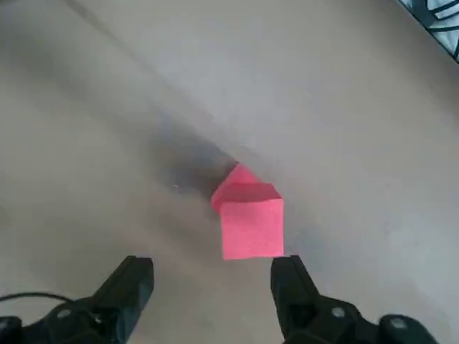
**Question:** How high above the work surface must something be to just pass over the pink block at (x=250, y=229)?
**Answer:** 122mm.

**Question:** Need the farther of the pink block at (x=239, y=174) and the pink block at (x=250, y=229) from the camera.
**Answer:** The pink block at (x=239, y=174).

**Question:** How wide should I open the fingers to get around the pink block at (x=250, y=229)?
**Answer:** 58mm.

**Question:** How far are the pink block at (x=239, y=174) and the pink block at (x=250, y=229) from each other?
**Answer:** 116mm.

